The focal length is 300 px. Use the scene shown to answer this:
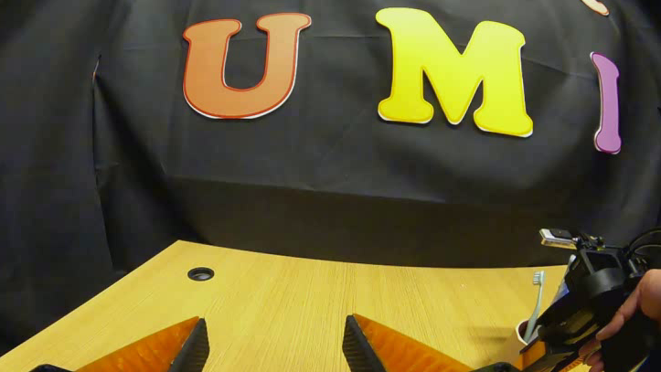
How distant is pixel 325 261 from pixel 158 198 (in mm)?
429

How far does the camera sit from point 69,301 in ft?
1.520

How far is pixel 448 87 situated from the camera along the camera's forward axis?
53.4cm

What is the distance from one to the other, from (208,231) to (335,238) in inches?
11.42

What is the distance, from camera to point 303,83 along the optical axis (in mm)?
559

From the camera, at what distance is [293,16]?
0.548 metres

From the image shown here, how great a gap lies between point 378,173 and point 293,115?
0.703ft

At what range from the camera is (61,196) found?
0.466 meters

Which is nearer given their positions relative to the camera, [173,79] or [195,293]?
[195,293]

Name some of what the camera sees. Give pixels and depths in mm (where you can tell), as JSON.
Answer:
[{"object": "cup", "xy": [518, 334]}, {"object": "wooden desktop", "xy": [284, 297], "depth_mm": 443}]

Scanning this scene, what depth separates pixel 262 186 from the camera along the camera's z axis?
1.917 ft

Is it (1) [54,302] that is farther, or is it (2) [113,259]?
(2) [113,259]

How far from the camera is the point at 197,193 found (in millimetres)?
595

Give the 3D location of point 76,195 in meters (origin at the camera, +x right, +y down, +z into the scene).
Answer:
(-0.614, 0.017, 0.508)

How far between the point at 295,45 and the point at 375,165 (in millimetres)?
334

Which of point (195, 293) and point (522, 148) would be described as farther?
point (522, 148)

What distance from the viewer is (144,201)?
603 millimetres

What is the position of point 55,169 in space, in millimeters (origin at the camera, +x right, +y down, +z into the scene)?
(-627, -56, 444)
